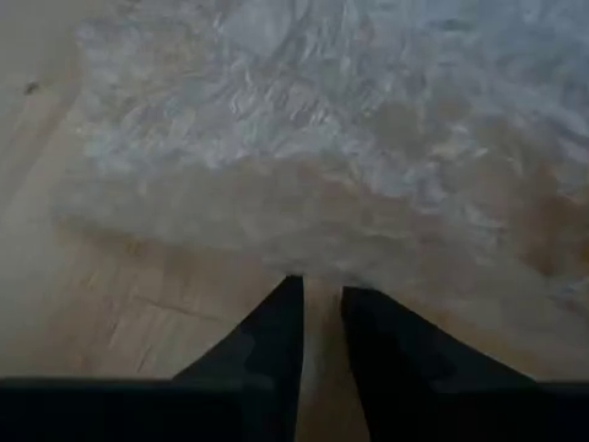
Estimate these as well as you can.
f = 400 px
| measured depth of pixel x=265, y=253 | 10.6 cm. |
| foreground pick, pixel x=475, y=302 vs pixel x=214, y=28 | Pixel x=475, y=302. |
| viewer distance to pixel x=427, y=217 | 10.5 cm. |
